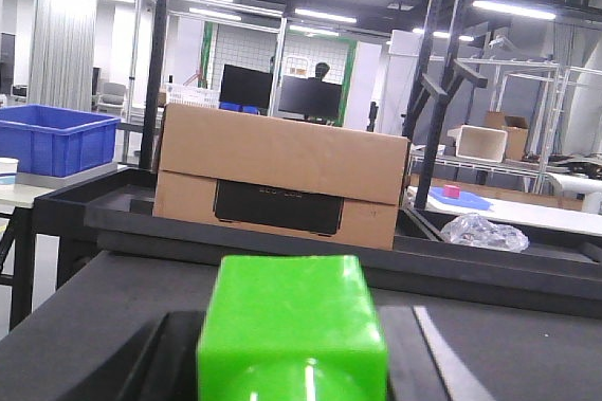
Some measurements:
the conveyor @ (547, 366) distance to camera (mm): 774
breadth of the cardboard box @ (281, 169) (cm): 21.1
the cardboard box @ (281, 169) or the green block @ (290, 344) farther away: cardboard box
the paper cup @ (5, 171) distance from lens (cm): 139.2
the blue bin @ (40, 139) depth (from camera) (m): 1.454
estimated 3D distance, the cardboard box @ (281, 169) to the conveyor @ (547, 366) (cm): 53.1
